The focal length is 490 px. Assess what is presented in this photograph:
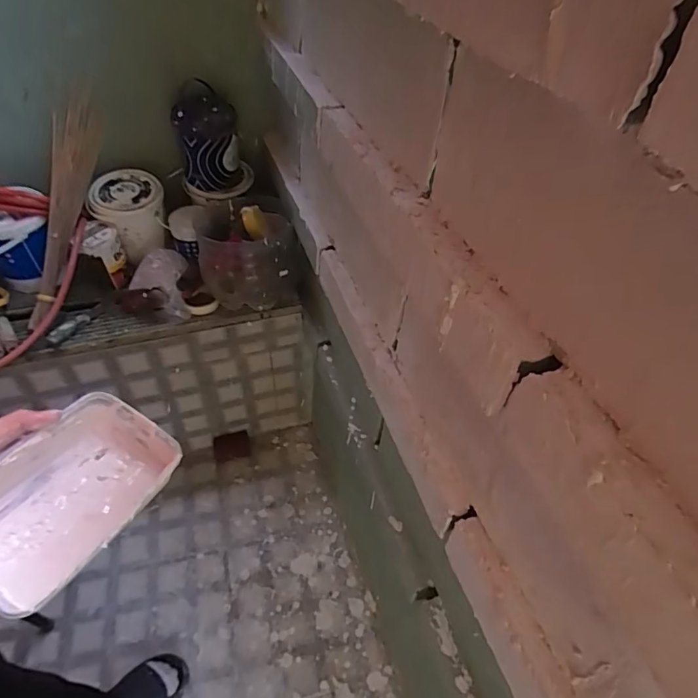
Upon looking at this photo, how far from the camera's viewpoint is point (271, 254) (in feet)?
3.757

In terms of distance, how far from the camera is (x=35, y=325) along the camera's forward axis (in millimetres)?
1144

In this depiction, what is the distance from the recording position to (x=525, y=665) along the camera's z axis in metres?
0.517

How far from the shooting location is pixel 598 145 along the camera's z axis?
1.158 feet

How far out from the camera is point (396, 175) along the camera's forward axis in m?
0.667

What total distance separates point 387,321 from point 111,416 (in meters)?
0.477

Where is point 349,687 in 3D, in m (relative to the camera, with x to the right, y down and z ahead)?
(0.001, 0.804, 1.167)

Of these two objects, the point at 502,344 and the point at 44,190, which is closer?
the point at 502,344

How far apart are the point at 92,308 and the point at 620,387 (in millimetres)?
1194

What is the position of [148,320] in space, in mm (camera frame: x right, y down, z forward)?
(-484, -69, 1185)

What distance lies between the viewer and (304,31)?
109.1 centimetres

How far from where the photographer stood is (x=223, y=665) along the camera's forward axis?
118.5cm

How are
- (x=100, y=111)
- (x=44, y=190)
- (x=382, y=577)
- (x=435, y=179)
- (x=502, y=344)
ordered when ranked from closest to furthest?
(x=502, y=344) → (x=435, y=179) → (x=44, y=190) → (x=382, y=577) → (x=100, y=111)

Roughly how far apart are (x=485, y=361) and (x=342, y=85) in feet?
3.112

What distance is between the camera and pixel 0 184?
3.697 feet

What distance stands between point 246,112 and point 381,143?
0.742m

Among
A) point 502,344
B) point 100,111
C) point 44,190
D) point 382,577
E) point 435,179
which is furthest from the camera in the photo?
point 100,111

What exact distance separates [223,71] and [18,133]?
499 mm

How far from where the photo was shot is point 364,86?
1113 mm

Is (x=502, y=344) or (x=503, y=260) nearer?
(x=502, y=344)

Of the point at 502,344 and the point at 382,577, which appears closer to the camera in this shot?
the point at 502,344

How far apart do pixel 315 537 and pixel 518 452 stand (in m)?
1.077

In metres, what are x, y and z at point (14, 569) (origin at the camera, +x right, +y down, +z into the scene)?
(-0.257, 0.169, 0.377)
